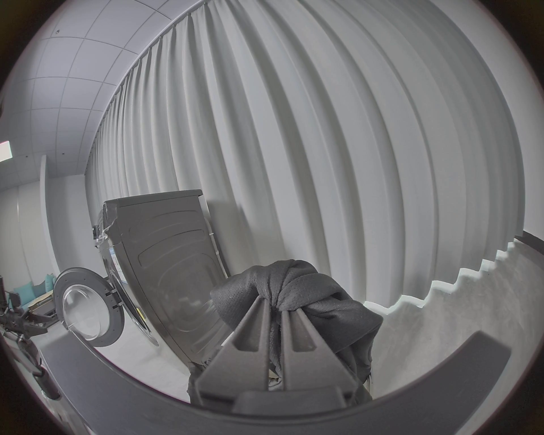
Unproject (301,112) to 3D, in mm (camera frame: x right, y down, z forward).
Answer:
(130, -466, 564)

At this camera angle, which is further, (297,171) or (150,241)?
(297,171)

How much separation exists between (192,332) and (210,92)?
4.059 feet

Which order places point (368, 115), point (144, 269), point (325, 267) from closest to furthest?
point (144, 269)
point (368, 115)
point (325, 267)

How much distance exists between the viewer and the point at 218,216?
0.772 m

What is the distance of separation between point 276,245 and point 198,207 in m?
0.428

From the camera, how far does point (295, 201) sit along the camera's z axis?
63.5cm

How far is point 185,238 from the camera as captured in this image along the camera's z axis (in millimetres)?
521

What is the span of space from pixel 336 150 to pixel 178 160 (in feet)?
2.915

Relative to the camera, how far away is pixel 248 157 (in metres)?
0.695

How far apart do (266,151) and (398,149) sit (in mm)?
605

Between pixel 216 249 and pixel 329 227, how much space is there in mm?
539

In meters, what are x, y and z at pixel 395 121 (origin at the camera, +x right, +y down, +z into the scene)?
(0.526, -0.406, 0.442)

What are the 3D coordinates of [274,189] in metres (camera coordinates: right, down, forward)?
(0.008, -0.136, 0.724)

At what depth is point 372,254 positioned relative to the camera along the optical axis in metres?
0.605

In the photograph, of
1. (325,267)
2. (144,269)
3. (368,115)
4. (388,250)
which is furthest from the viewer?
(325,267)

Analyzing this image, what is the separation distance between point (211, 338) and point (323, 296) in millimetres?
678

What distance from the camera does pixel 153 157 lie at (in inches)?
35.52

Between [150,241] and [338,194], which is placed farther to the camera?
[338,194]

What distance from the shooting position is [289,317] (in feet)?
0.228

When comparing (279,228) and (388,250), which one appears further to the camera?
(279,228)

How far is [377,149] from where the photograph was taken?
0.479 metres

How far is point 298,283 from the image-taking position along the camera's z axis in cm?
8.4
